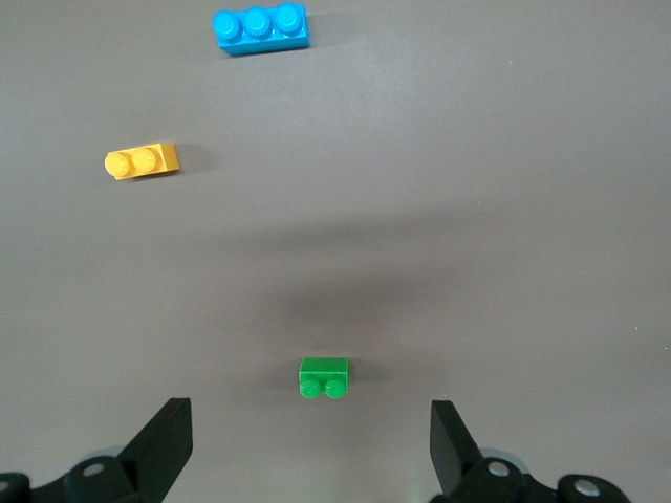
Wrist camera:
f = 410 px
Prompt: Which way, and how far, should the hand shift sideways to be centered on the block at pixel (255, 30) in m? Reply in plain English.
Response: Estimate: 0.074m to the left.

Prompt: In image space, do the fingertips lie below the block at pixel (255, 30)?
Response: Yes.

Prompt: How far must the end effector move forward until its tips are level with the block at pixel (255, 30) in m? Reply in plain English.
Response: Looks like 0.267m.

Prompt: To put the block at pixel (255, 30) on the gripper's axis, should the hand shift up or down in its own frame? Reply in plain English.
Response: You'd move up.

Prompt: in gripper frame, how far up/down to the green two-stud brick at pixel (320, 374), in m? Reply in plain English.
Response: Move the gripper 0.120m down.

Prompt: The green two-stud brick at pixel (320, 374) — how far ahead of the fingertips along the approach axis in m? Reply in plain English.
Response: Still 0.345m.

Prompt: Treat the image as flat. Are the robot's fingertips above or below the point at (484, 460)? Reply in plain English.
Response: In the image, the robot's fingertips are above the point at (484, 460).

